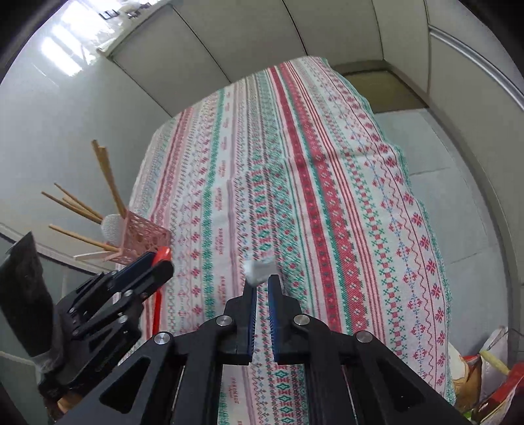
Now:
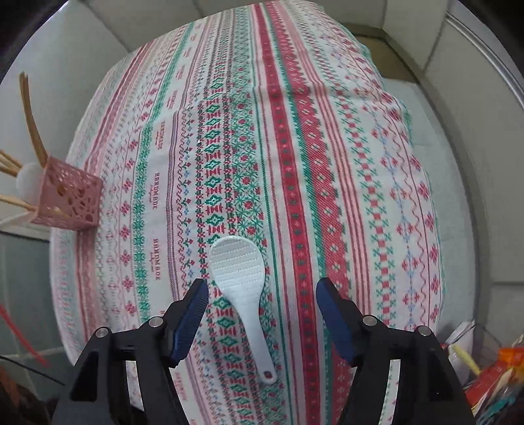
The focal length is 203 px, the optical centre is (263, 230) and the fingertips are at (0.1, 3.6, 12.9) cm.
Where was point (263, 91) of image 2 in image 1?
[292, 162]
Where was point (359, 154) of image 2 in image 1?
[364, 202]
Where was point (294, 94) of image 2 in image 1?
[314, 161]
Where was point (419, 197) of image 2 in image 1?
[413, 225]
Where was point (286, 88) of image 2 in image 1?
[308, 157]
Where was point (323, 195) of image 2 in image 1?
[340, 236]
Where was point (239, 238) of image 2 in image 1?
[284, 271]
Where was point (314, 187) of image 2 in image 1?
[334, 232]
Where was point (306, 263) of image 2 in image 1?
[331, 285]
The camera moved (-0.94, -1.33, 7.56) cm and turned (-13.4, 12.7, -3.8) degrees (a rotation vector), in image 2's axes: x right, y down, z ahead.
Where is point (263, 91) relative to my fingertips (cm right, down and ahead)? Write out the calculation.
In image 1: (292, 162)
Lens distortion: too large to triangulate
Estimated depth: about 17.5 cm
Right of the camera: about 0.0 cm
Down from the camera: about -14.5 cm
Offset = (right, down, depth) - fingertips = (0.0, -14.5, 17.5) - (0.1, 3.6, 12.9) = (-0.1, -18.1, 4.6) cm
If I closed now, would that point be between the fingertips? no
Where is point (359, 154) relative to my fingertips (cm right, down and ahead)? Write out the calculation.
In image 1: (364, 202)
Lens distortion: large, but it mostly cancels out here
With the camera's turn undone = (364, 202) rotated by (13.4, -12.7, 3.8) degrees = (320, 161)
Shift in x = 320 - 359 = -39 px
Pixels from centre = 320 - 263 = 57 px
Depth = (focal length * move right - pixels from centre * move ahead) / shift = (203 * (-0.94) - 57 * 7.56) / (-39) = (-190.82 - 430.92) / (-39) = -621.74 / (-39) = 15.9 cm
Right of the camera: about 8.7 cm
Down from the camera: about -6.8 cm
Offset = (right, down, depth) - fingertips = (8.7, -6.8, 15.9) - (0.1, 3.6, 12.9) = (8.6, -10.4, 3.0) cm
If I closed now, would that point be between the fingertips? no
